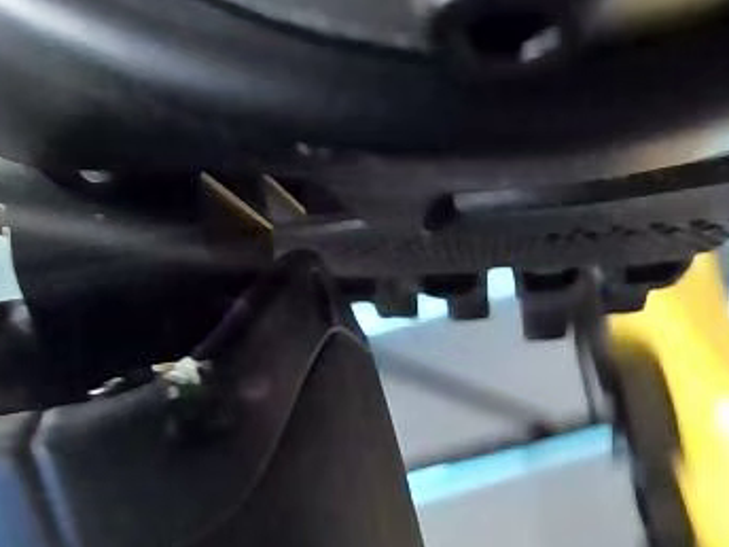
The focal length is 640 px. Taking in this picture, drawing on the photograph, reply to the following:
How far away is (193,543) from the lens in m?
0.052

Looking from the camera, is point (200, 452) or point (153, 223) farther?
point (153, 223)

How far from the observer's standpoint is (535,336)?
0.108 metres

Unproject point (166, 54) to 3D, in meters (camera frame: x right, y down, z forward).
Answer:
(-0.016, -0.018, 0.060)

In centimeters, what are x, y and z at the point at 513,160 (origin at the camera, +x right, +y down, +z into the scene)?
(1.5, -1.1, 6.3)

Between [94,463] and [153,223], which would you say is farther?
[153,223]

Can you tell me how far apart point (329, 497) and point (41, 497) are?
0.081 ft

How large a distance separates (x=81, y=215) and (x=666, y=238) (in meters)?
0.068

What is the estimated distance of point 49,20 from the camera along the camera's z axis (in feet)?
0.200

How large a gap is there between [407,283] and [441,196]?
1.22 inches

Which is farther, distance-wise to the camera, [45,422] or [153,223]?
[153,223]

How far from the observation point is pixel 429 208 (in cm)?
7.4

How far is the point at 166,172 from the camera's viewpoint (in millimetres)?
69

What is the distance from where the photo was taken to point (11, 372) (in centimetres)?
7.4

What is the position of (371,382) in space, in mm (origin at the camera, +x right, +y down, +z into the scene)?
(1, 14, 80)

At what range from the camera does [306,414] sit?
0.202 ft

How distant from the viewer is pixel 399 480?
0.260 feet

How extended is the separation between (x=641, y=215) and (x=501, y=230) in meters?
0.017

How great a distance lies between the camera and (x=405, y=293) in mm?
105

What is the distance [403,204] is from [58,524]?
0.045 metres

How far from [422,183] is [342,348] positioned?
0.80 inches
